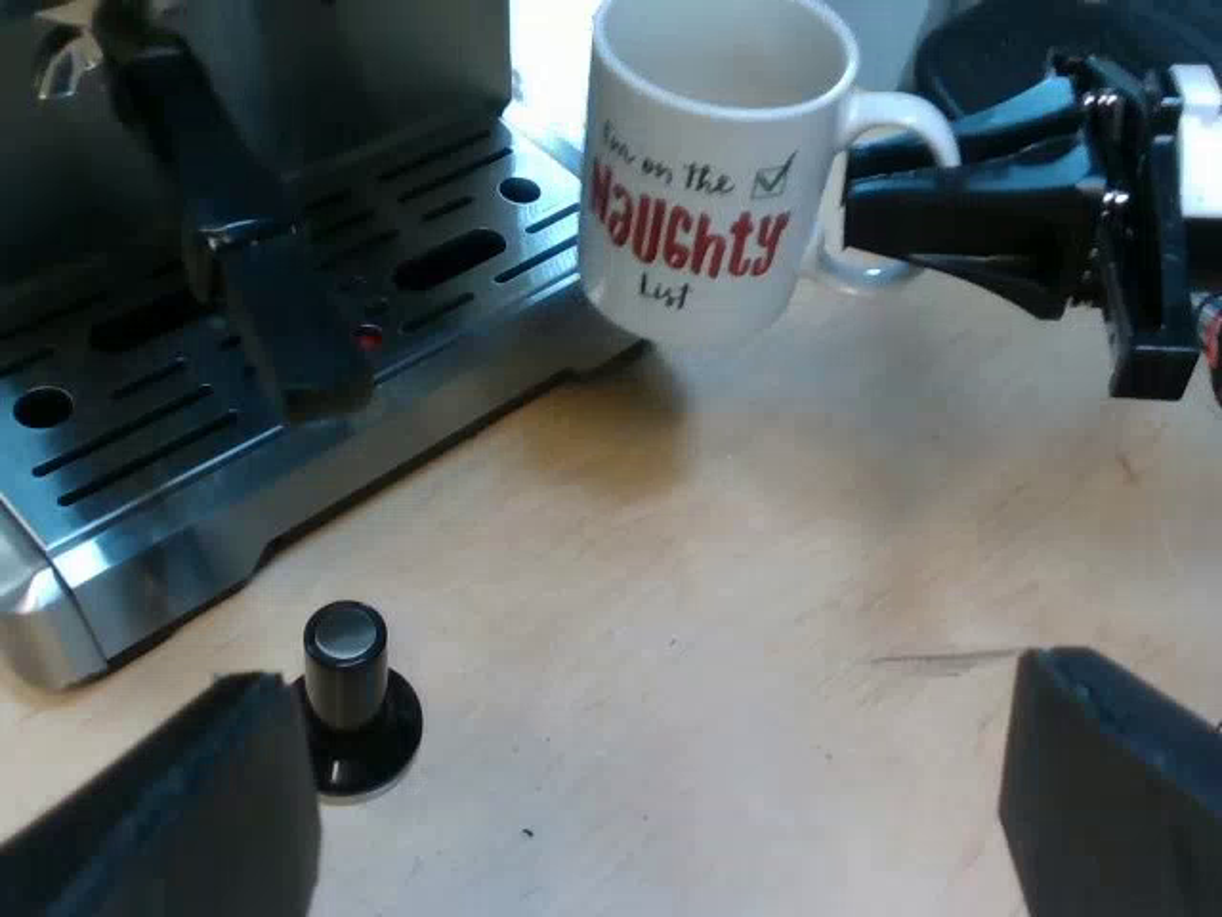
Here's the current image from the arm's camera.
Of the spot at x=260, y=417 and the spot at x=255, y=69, the spot at x=260, y=417 is lower.
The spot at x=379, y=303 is 5 cm above the countertop.
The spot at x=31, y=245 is 8 cm above the countertop.
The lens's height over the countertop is 38 cm.
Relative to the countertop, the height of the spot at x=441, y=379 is 5 cm.
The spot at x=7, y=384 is 6 cm above the countertop.
